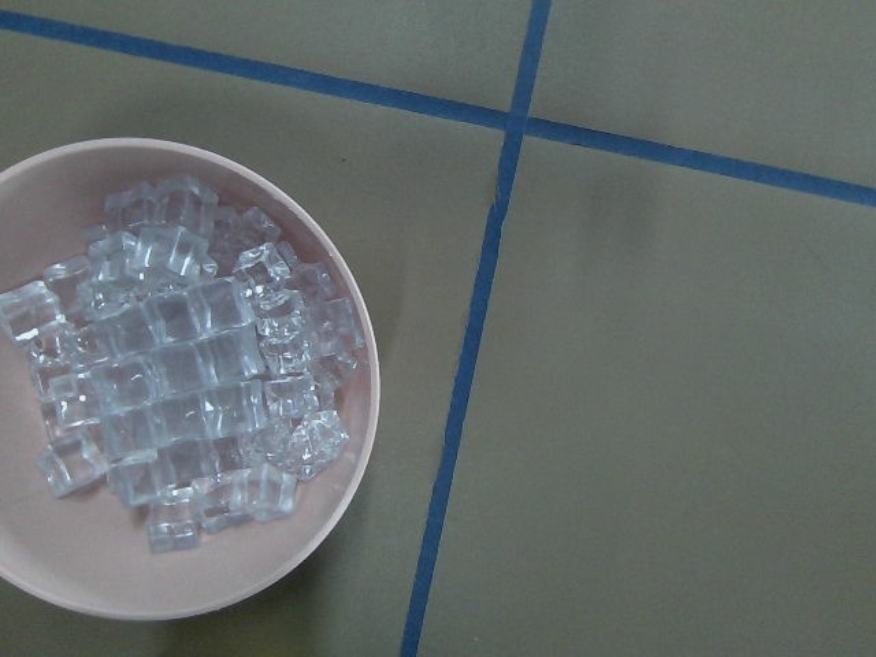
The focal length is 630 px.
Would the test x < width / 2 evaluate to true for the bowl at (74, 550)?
yes

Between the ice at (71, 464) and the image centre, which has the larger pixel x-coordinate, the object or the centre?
the centre

